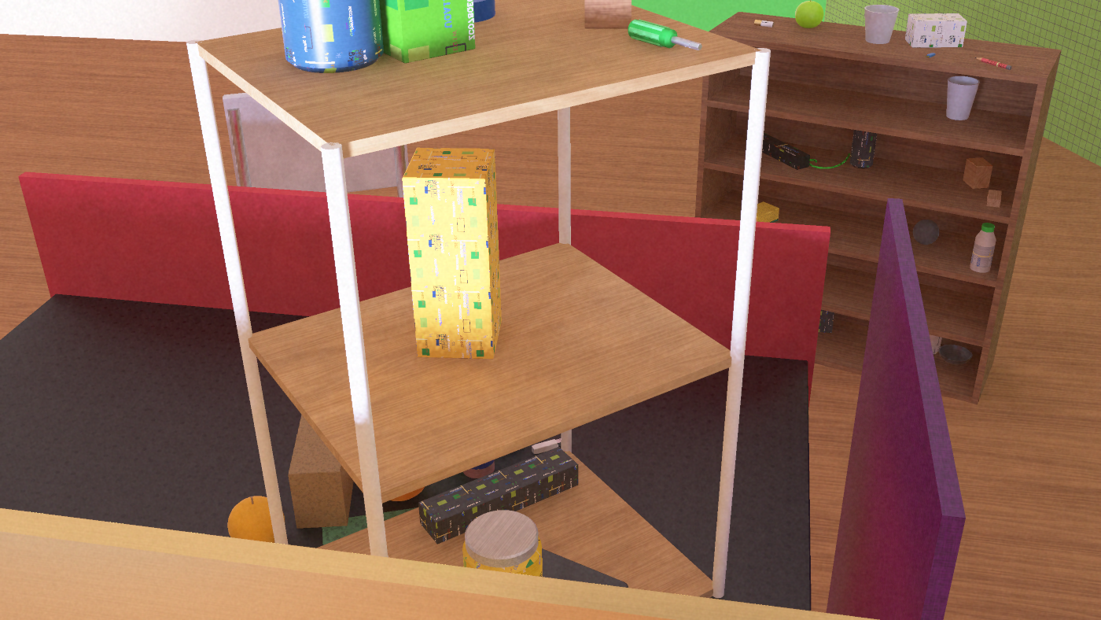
**what is distance of the spot at (1089, 367) to the camera
[A] 1.66 m
[B] 3.09 m**
B

**what is distance of the screwdriver @ (658, 35) to the camera
[A] 1.64 m
[B] 0.97 m**
B

**what is distance of the box @ (454, 251) to the camera
[A] 0.75 m
[B] 1.06 m**
B

**what is distance of the spot at (620, 269) to the camera
[A] 1.70 m
[B] 6.20 m
[C] 3.25 m**
A

**what is distance of the spot at (318, 319) to the camera
[A] 1.19 m
[B] 0.76 m**
A

**what is distance of the spot at (524, 311) to the camera
[A] 0.53 m
[B] 1.20 m
[C] 0.80 m**
B

**Compute the norm of the vector from the screwdriver @ (658, 35) to the box @ (454, 251).
[A] 0.13 m
[B] 0.03 m
[C] 0.06 m
[D] 0.28 m**
D

**Depth of the spot at (929, 607) from the viewer?
[A] 1.04 m
[B] 4.91 m
[C] 2.26 m
[D] 10.67 m**
A

